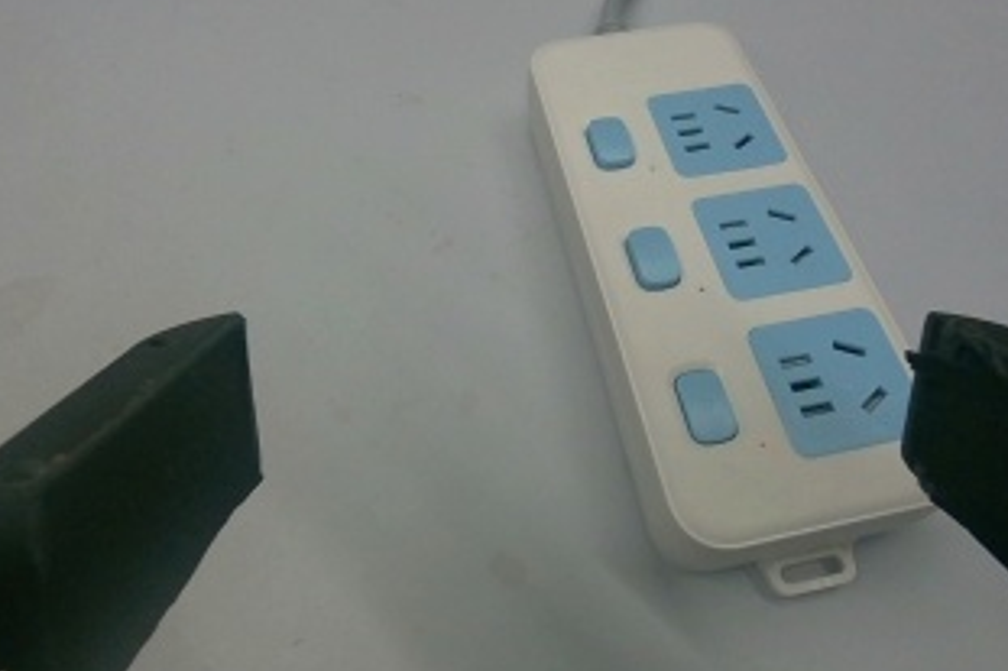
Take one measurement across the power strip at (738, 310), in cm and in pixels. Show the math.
True span ≈ 17.4 cm
Edges: (657, 30), (819, 587)
Apparent span = √((819 - 657)² + (587 - 30)²) = 580 px
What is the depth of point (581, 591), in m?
0.170
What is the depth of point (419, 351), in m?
0.205
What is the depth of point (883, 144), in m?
0.249
